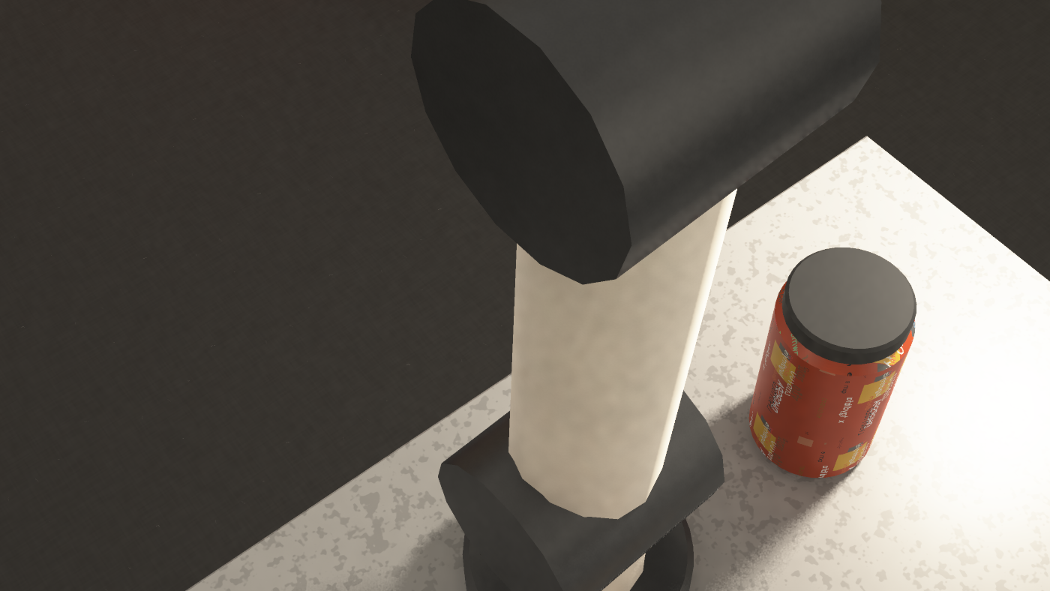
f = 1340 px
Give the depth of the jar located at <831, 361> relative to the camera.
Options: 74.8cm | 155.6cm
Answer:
74.8cm
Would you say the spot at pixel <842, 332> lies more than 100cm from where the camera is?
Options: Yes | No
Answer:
No
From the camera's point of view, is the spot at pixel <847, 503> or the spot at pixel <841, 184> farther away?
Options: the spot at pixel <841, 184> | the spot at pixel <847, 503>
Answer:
the spot at pixel <841, 184>
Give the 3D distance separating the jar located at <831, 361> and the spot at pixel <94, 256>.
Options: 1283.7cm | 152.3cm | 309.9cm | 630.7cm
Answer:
152.3cm
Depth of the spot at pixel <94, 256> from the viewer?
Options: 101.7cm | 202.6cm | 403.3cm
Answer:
202.6cm
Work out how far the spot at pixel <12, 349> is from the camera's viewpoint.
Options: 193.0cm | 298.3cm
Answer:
193.0cm
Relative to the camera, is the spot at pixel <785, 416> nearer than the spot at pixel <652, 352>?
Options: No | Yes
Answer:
No
